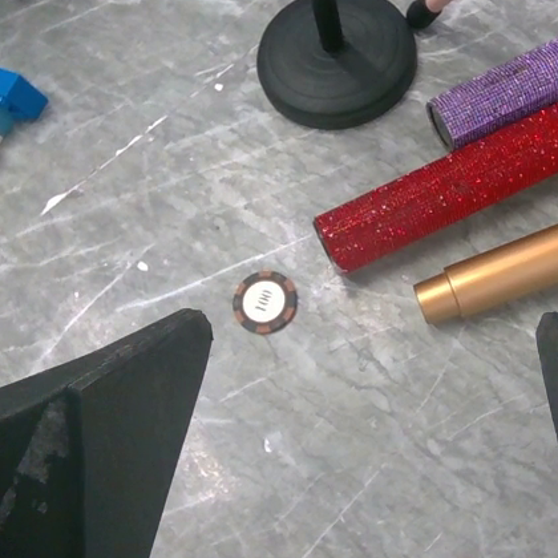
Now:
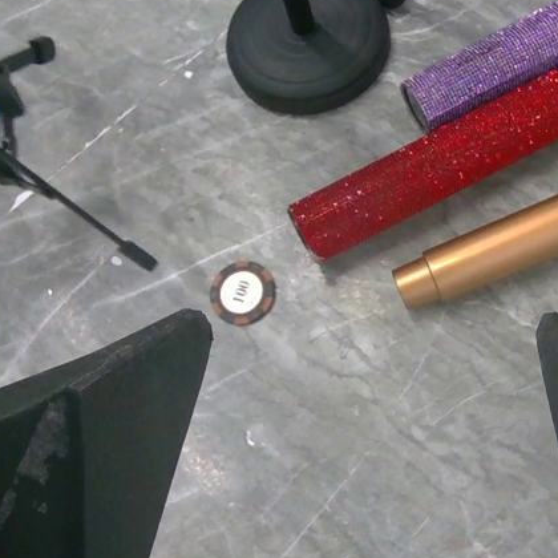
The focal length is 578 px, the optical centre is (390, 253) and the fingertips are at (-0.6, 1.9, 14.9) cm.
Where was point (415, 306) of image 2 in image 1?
[434, 320]
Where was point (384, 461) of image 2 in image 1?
[399, 474]
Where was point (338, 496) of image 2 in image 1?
[353, 507]
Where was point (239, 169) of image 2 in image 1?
[266, 180]
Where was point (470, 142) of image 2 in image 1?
[494, 162]
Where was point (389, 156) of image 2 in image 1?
[414, 172]
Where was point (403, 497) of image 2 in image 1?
[417, 510]
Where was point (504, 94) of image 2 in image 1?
[528, 116]
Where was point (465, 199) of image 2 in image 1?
[487, 217]
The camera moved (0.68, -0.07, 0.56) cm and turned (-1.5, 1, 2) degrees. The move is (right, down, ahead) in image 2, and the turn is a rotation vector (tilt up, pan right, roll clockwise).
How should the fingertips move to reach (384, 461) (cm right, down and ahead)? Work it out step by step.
Same point in image 1: (399, 474)
Lens distortion: small
Without the rotation = (399, 474) rotated by (1.5, -1, -2) degrees = (396, 457)
Disparity in x = 396 - 384 = 12 px
Pixels from centre = 396 - 390 = 6 px
Depth = (focal length * move right - pixels from centre * move ahead) / disparity = (578 * 0.68 - 6 * 0.56) / 12 = (393.04 - 3.36) / 12 = 389.68 / 12 = 32.5 cm
Right of the camera = (x - centre x) * depth / focal length = (384 - 390) * 32.5 / 578 = -0.3 cm
Down from the camera = (y - centre y) * depth / focal length = (461 - 253) * 32.5 / 578 = 11.7 cm
Offset = (right, down, depth) - fingertips = (-0.3, 11.7, 32.5) - (-0.6, 1.9, 14.9) = (0.3, 9.8, 17.6) cm
If I closed now, would that point be between the fingertips? no
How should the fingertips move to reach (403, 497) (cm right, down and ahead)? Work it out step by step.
Same point in image 1: (417, 510)
Lens distortion: small
Without the rotation = (417, 510) rotated by (1.5, -1, -2) degrees = (415, 491)
Disparity in x = 415 - 403 = 12 px
Pixels from centre = 415 - 390 = 25 px
Depth = (focal length * move right - pixels from centre * move ahead) / disparity = (578 * 0.68 - 25 * 0.56) / 12 = (393.04 - 14) / 12 = 379.04 / 12 = 31.6 cm
Right of the camera = (x - centre x) * depth / focal length = (403 - 390) * 31.6 / 578 = 0.7 cm
Down from the camera = (y - centre y) * depth / focal length = (497 - 253) * 31.6 / 578 = 13.3 cm
Offset = (right, down, depth) - fingertips = (0.7, 13.3, 31.6) - (-0.6, 1.9, 14.9) = (1.3, 11.4, 16.7) cm
If I closed now, would that point be between the fingertips? no
